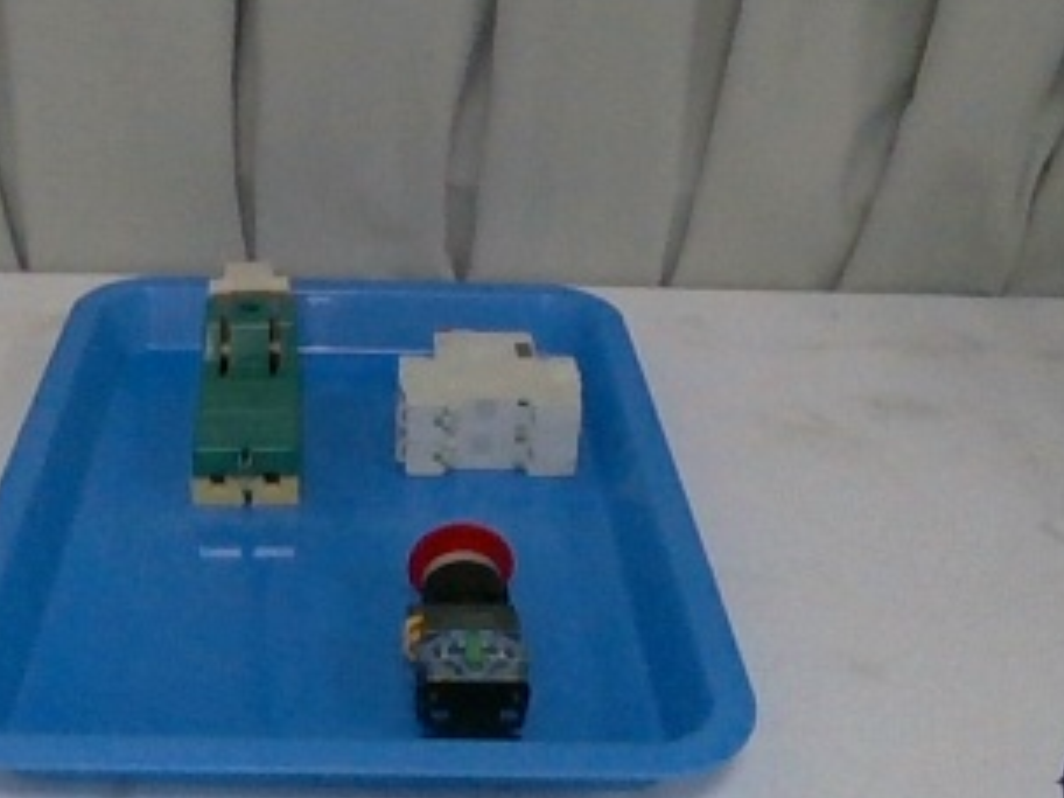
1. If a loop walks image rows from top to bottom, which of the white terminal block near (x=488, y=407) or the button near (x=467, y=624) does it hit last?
The button.
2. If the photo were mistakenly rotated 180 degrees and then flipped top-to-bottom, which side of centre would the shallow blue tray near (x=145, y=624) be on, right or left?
Right.
